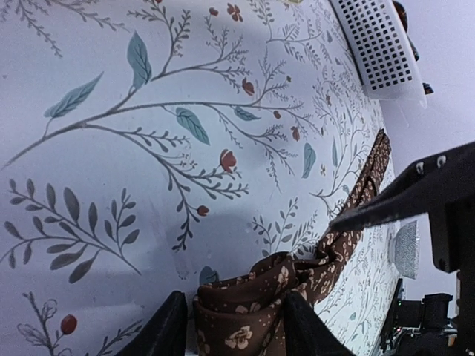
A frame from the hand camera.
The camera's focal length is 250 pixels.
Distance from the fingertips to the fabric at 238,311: 2 cm.
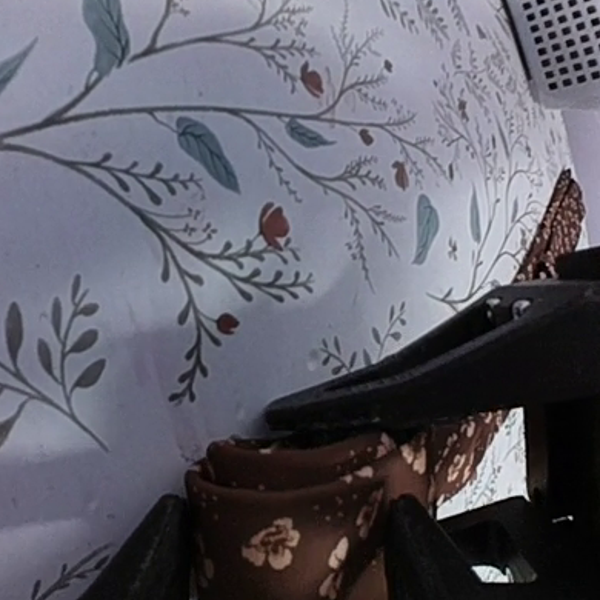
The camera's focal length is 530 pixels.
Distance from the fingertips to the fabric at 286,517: 2 cm.
